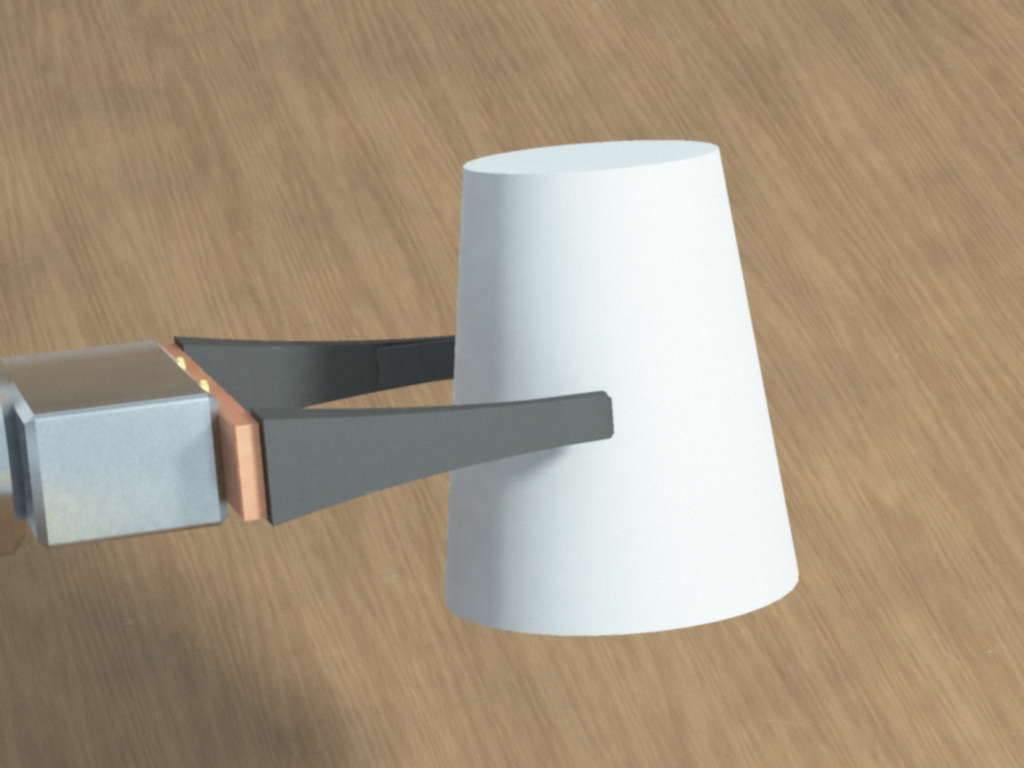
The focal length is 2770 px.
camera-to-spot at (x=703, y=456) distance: 647 mm
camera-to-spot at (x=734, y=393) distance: 654 mm
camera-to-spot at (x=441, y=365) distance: 711 mm
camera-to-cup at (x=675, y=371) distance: 643 mm
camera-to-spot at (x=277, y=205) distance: 1048 mm
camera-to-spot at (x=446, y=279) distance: 1016 mm
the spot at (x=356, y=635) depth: 888 mm
